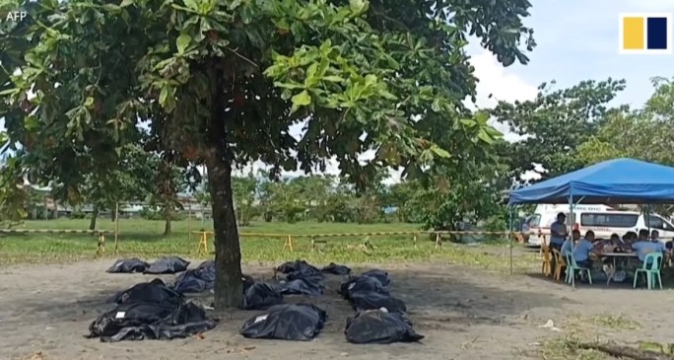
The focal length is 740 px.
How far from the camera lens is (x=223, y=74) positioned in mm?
7934

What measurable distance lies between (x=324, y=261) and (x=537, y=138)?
14.7 meters

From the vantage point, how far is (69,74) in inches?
310

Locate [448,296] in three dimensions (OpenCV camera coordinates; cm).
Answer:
(168, 175, 1119)

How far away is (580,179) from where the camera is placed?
1226 cm

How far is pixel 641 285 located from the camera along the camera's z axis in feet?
41.7

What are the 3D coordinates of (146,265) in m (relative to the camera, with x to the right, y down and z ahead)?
(-3.75, 1.69, 14.65)

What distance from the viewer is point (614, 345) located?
698 cm

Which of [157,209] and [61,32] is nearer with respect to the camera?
[61,32]

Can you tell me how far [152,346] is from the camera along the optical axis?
7.20m

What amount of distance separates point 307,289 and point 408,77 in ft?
13.4

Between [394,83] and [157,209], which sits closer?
[394,83]

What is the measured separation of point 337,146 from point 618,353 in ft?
11.2

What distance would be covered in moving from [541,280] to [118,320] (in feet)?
27.2

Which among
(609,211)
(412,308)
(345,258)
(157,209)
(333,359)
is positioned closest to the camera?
(333,359)

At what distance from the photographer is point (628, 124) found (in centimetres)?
2159

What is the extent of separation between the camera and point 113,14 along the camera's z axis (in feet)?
22.5

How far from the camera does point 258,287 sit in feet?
31.7

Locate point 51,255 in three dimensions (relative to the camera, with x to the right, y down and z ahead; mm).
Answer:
(-7179, 1909, 18734)

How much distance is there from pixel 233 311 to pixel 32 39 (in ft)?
12.8

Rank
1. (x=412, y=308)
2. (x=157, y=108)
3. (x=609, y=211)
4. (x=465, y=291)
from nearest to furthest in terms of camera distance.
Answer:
(x=157, y=108)
(x=412, y=308)
(x=465, y=291)
(x=609, y=211)

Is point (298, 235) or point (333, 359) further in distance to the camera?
point (298, 235)

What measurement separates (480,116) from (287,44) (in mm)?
2039
